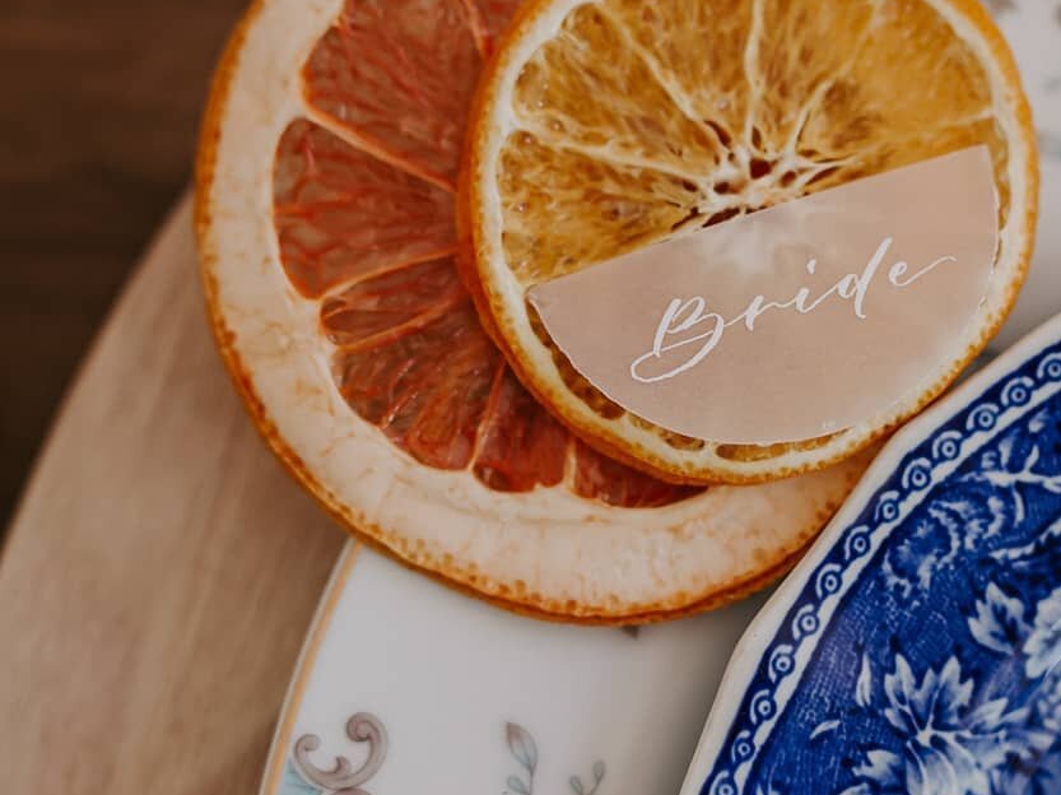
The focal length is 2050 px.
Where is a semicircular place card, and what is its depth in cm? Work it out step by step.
Pixel: (787, 307)
Edges: (577, 365), (994, 245)
Span in the image = √((994 - 577)² + (365 - 245)²) = 434 px
Physical span ≈ 5.6 cm
Distance from the camera = focal length · physical span / span in the image = 2050 · 5.6 / 434 = 26.5 cm
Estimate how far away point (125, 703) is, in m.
0.286
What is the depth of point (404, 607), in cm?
27.3
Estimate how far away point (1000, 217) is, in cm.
26.7
